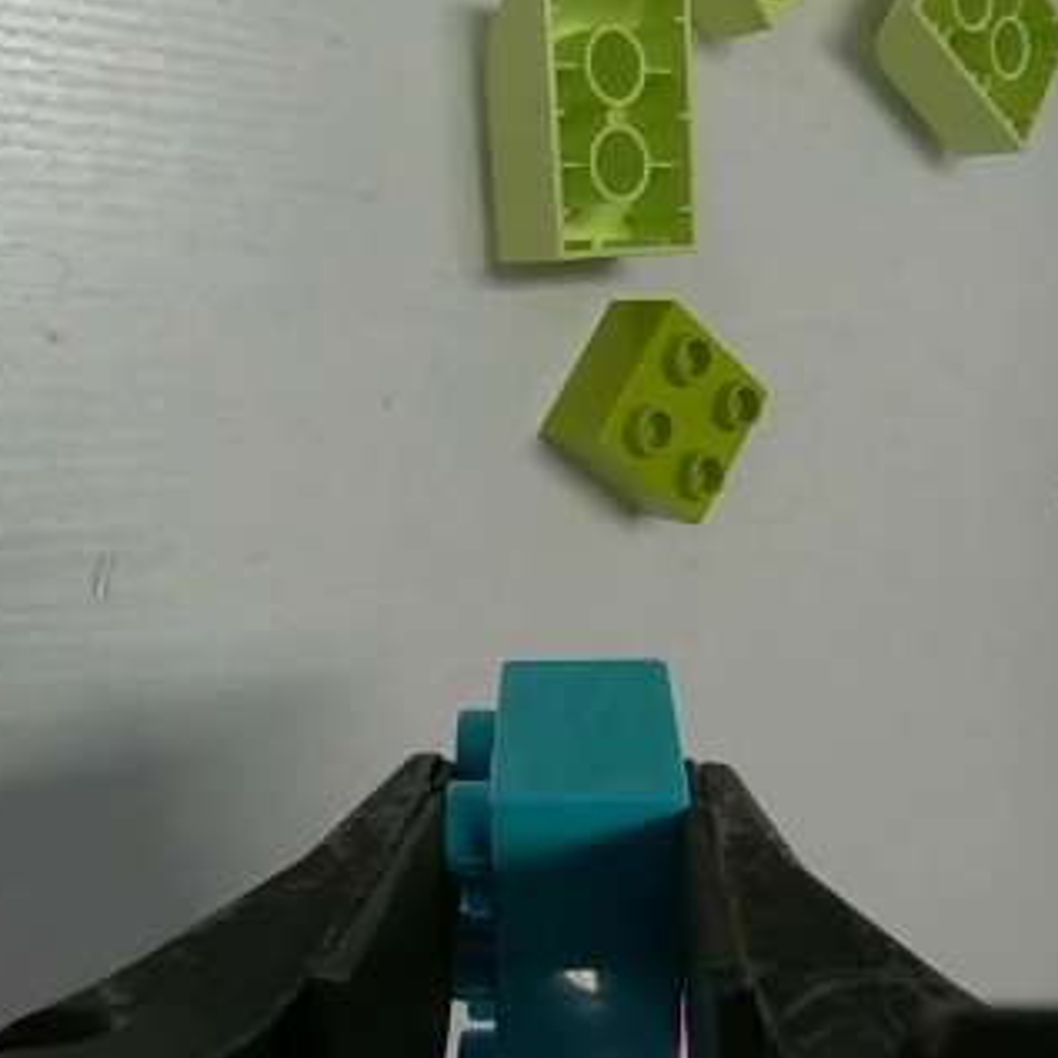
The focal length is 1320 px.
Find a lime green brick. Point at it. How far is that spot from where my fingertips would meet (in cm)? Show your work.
Where the fingertips would meet: at (571, 791), depth ≈ 14.9 cm
Lime green brick: at (655, 412), depth ≈ 24.5 cm
Forward = object depth − fingertip depth = 24.5 − 14.9 = 9.6 cm
Right of the fingertips ≈ 1.2 cm
Down from the fingertips ≈ -6.0 cm
Total distance = √(forward² + right² + down²) = √(9.6² + 1.2² + (-6.0)²) = 11.4 cm
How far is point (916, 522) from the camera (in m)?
0.330
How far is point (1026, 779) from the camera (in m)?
0.384
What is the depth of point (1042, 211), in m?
0.337
